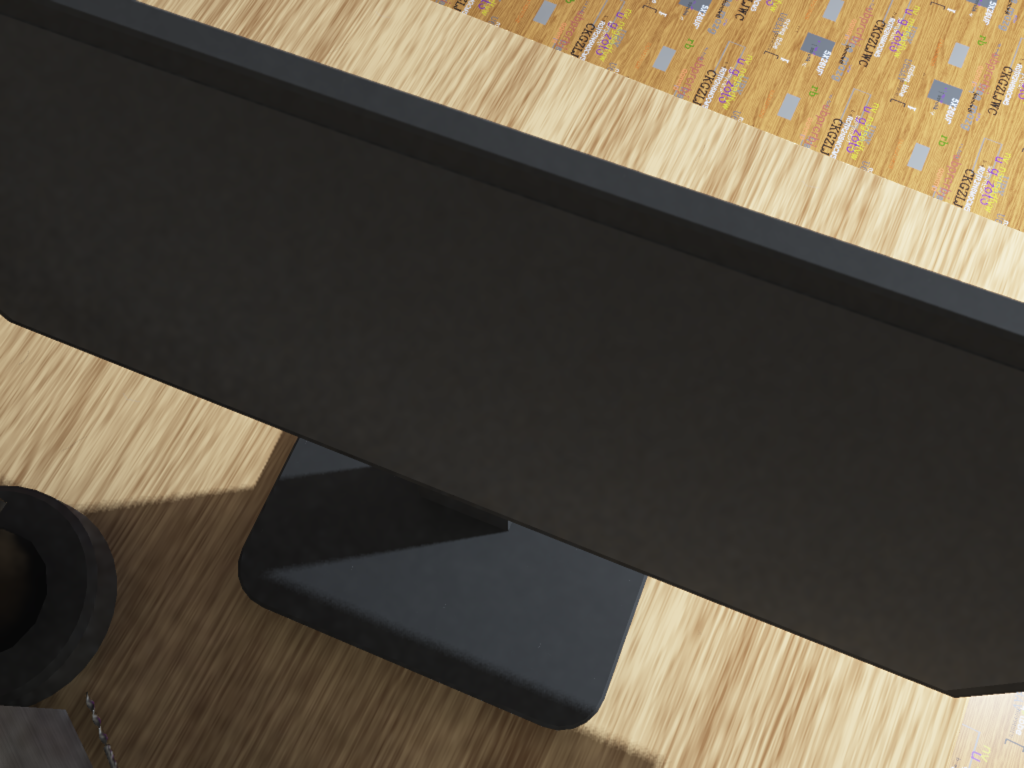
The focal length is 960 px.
Between the monitor located at (514, 368) and pixel (599, 616), the nearer to the camera turns out to be the monitor located at (514, 368).
Between pixel (629, 321) and pixel (825, 700), the nearer to the camera turns out to be pixel (629, 321).
Between pixel (184, 358) and pixel (247, 564), the nearer to the camera turns out to be pixel (184, 358).
